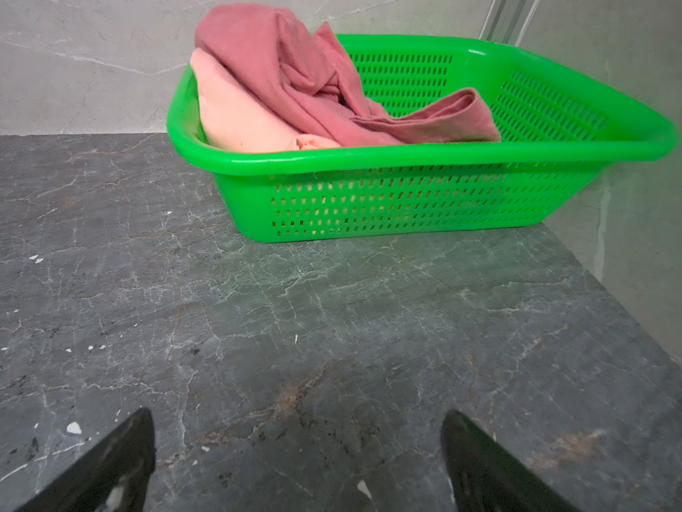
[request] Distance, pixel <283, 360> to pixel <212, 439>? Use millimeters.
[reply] 57 millimeters
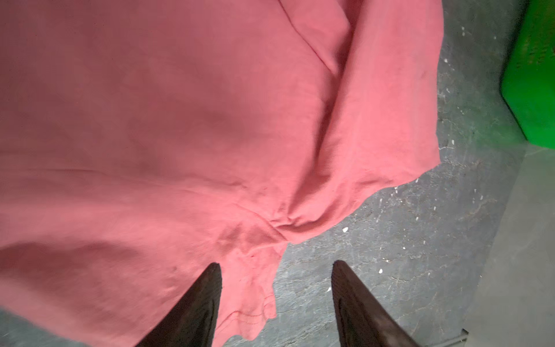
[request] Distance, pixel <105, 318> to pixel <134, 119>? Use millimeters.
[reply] 125 millimeters
